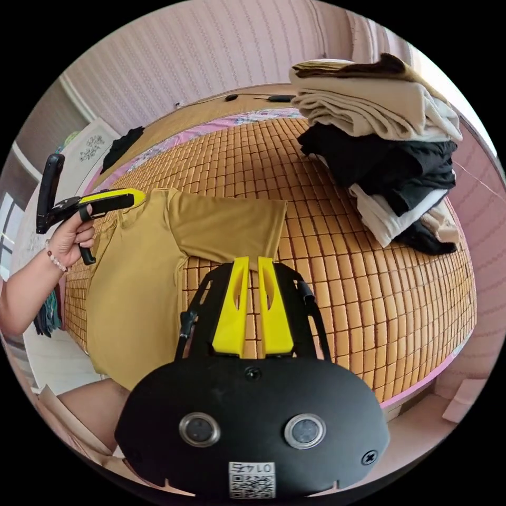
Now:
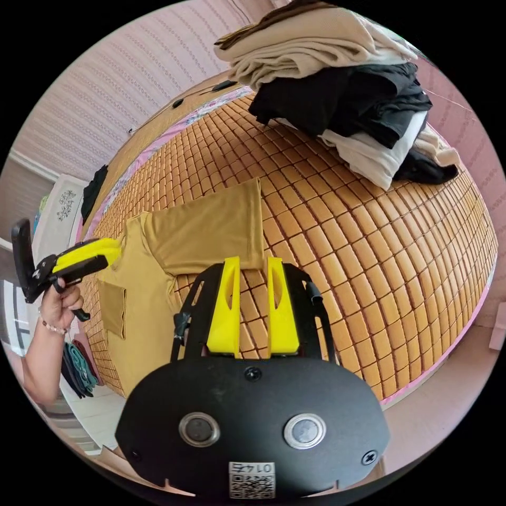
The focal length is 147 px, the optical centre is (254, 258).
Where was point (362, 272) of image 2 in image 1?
[343, 303]
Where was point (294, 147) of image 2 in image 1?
[323, 185]
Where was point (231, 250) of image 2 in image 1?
[248, 252]
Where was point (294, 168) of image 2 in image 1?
[318, 203]
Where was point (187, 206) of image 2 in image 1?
[217, 200]
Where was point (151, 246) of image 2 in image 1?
[171, 221]
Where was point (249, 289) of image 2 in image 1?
[251, 288]
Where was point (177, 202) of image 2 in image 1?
[209, 193]
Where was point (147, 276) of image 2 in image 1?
[158, 247]
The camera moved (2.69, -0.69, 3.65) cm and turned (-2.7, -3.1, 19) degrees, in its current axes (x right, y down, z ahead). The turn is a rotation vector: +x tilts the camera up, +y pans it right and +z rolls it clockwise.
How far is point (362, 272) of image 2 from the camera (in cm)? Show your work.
Match in image 1: (343, 303)
Lens distortion: too large to triangulate
Depth by eye ≈ 14.5 cm
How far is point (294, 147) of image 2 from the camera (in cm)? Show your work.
Match in image 1: (323, 185)
Lens distortion: too large to triangulate
Depth by eye ≈ 20.4 cm
